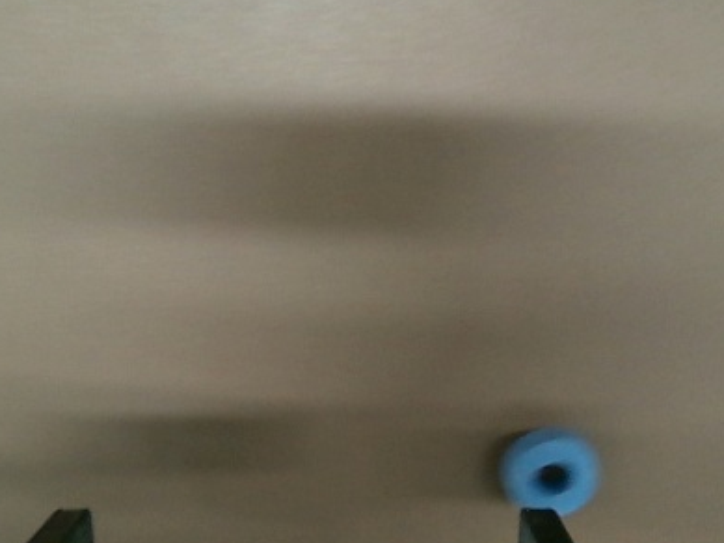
From where this photo was taken, how far away is pixel (557, 454)? Answer in meters.
Answer:
0.20
Need depth of pixel (43, 357) from the camera. Answer in meters.
Answer:
0.20
camera to pixel (17, 222) distance pls
Answer in meters.
Answer:
0.19
Report the depth value at pixel (227, 385). Answer in meters.
Answer:
0.20
Judging from the image, how far is pixel (17, 222) from pixel (557, 454)? Answer in meters.
Answer:
0.16
Estimate the distance between the camera and pixel (276, 121). Answer in meters.
Answer:
0.18
